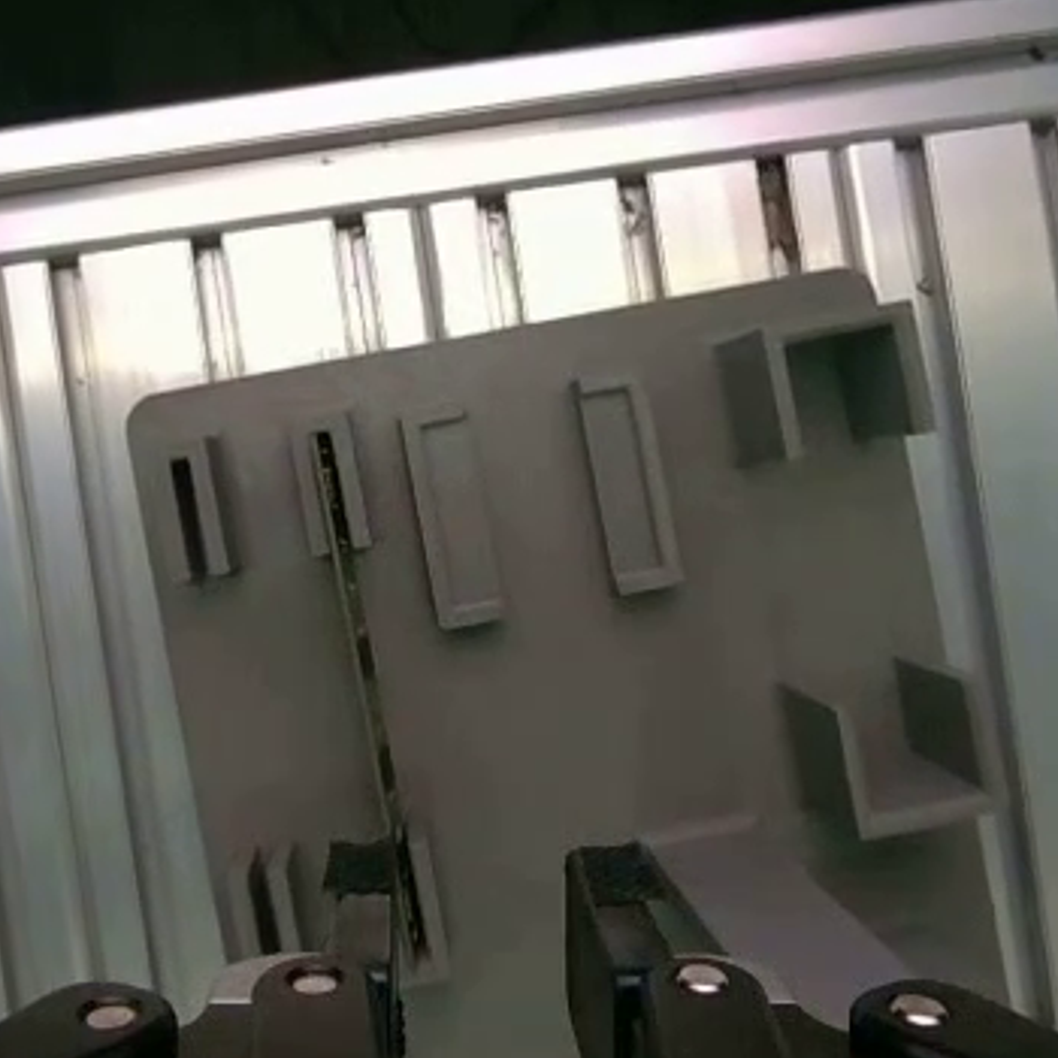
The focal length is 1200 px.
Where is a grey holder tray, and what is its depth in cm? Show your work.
Position in the image: (645, 584)
Edges: (197, 799), (940, 660)
Span in the image = √((940 - 197)² + (799 - 660)²) = 756 px
Physical span ≈ 20.5 cm
Depth = focal length × physical span / span in the image = 1200 × 20.5 / 756 = 32.5 cm
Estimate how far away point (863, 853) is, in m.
0.32
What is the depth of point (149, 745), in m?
0.33
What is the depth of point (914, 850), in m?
0.32
